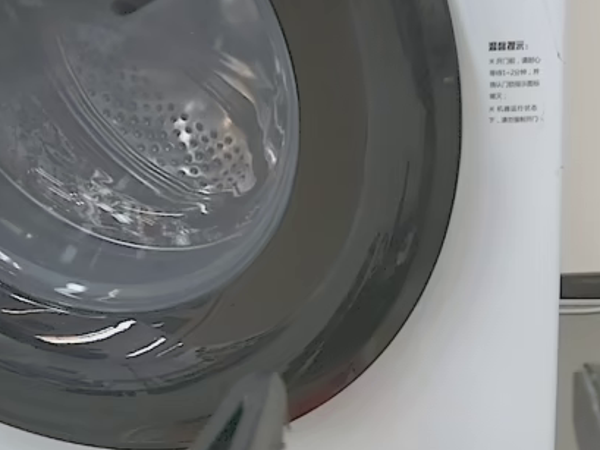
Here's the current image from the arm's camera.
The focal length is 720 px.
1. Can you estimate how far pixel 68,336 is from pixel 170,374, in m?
~0.080 meters
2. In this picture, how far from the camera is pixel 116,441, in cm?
~53.5 centimeters
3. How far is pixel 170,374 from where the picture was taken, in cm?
~50.3 centimeters
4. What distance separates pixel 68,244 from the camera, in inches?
~21.1 inches
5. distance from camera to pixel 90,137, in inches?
~20.1 inches
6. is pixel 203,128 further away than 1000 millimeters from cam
no
